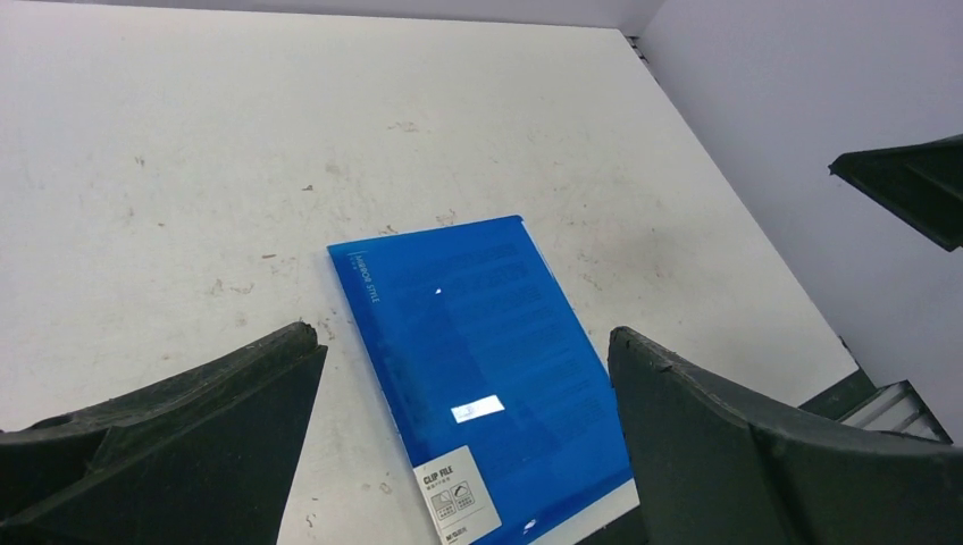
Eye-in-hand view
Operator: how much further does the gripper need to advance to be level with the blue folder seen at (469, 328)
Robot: 19.8 cm
